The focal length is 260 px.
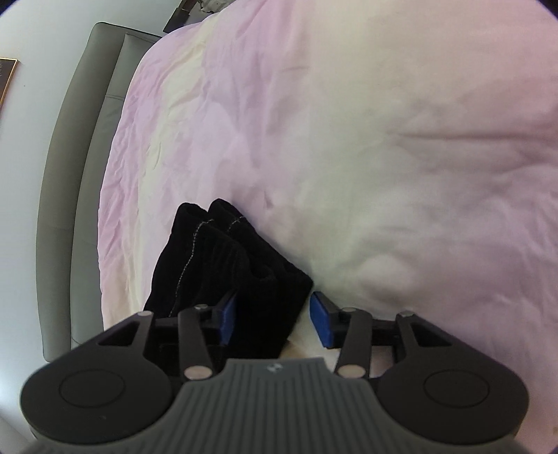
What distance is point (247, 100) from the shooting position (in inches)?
8.49

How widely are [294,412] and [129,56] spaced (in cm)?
125.0

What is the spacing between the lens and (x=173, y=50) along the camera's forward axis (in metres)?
0.493

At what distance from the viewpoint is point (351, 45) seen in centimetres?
11.9

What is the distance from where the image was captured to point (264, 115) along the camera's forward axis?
20.1 centimetres

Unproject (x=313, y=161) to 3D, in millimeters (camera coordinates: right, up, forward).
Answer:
(24, 47, 160)

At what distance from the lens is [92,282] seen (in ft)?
3.267

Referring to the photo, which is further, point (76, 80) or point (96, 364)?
point (76, 80)

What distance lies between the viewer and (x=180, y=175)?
13.42 inches

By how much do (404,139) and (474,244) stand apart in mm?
59

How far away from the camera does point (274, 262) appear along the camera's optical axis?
0.151 m

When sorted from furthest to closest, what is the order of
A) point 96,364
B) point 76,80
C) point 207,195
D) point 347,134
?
1. point 76,80
2. point 207,195
3. point 347,134
4. point 96,364

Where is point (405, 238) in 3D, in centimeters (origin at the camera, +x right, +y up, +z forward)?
(5.9, -0.1, 10.9)

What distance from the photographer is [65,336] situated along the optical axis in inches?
41.54

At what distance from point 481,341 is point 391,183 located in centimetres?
8.4

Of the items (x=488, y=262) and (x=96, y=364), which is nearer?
(x=96, y=364)

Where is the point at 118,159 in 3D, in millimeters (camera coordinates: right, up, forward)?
(-462, 224, 645)

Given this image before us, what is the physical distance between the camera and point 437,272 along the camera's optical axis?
94 millimetres

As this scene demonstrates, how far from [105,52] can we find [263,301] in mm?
1262

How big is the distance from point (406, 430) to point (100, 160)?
3.833 ft

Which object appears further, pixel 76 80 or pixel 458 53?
pixel 76 80

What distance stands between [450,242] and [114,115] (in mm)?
1149

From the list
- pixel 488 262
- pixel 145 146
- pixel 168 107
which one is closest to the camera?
pixel 488 262
